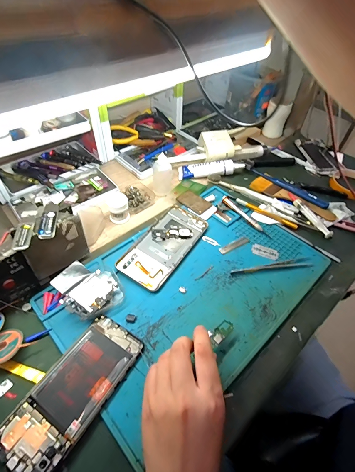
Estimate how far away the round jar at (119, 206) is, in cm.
46.7
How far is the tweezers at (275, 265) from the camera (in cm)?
41.4
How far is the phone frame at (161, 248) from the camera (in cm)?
43.1
